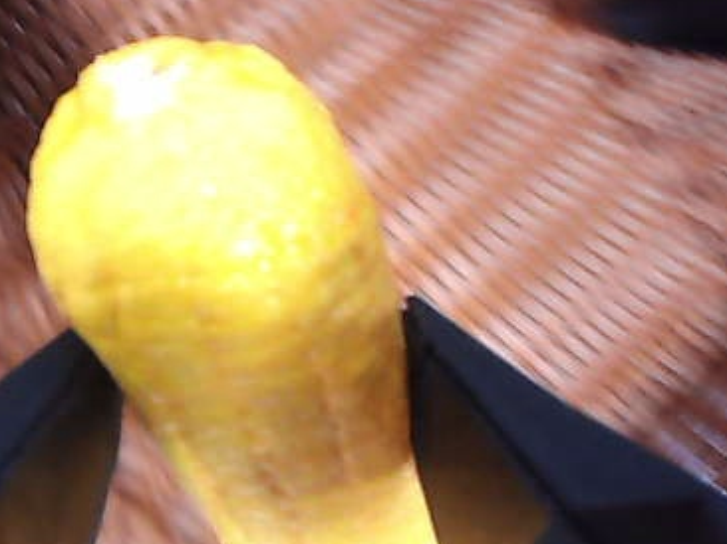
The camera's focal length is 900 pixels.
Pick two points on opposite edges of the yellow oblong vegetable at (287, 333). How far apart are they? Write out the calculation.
Real size ≈ 3.5 cm
Edges: (117, 380), (399, 303)
Size in the image = √((399 − 117)² + (380 − 303)²) = 292 px
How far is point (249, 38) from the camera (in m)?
0.25
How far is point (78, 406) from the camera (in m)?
0.10
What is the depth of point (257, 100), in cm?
9.9
